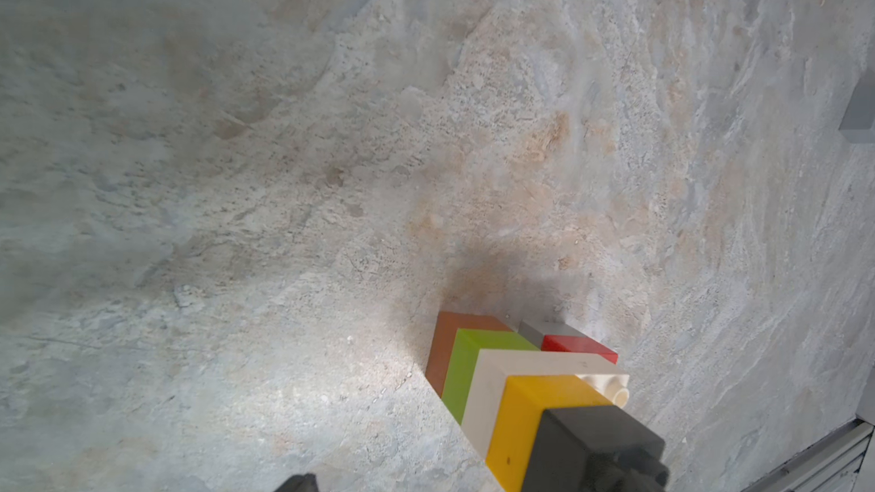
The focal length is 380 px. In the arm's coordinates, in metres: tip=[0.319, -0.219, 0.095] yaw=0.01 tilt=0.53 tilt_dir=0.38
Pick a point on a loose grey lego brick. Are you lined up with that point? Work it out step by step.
Loose grey lego brick: at (872, 113)
Spot straight below the gripper: (382, 353)
Offset right in the picture ≈ 0.360 m
Offset up in the picture ≈ 0.100 m
Picture right, in the arm's axes = (cos(yaw), sin(yaw)) = (cos(0.01), sin(0.01)) = (1.000, 0.010)
Picture up, in the arm's axes = (-sin(yaw), cos(yaw)) = (-0.010, 1.000)
Move = offset right × picture right + offset up × picture up = 0.360 × (1.000, 0.010) + 0.100 × (-0.010, 1.000) = (0.359, 0.104) m
Target = tip + move = (0.319, -0.219) + (0.359, 0.104) = (0.678, -0.115) m
Length of the move = √(0.359² + 0.104²) = 0.374 m
Lined up (within 0.02 m)? 0.374 ≥ 0.02, so no
